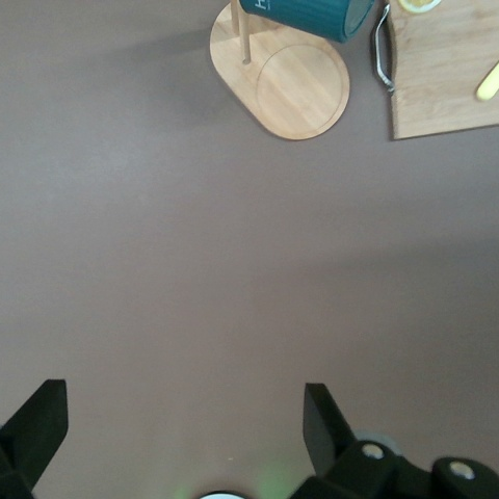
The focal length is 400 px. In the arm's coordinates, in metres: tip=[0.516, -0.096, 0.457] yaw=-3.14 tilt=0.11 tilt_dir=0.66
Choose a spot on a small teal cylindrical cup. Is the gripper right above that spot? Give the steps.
Small teal cylindrical cup: pixel (334, 20)
Where the gripper would land: (230, 248)
Gap right in the image: about 0.094 m
Gap up in the image: about 0.217 m
Image right, in the arm's axes = (cos(yaw), sin(yaw)) = (cos(-3.14), sin(-3.14)) = (-1.000, -0.002)
Image up, in the arm's axes = (-sin(yaw), cos(yaw)) = (0.002, -1.000)
Move = gap right * image right + gap up * image up = 0.094 * (-1.000, -0.002) + 0.217 * (0.002, -1.000) = (-0.094, -0.217) m
New position = tip + move = (0.516, -0.096) + (-0.094, -0.217) = (0.422, -0.313) m
Distance to move = sqrt((-0.094)^2 + (-0.217)^2) = 0.236 m
Lined up (within 0.02 m)? 0.236 >= 0.02, so no
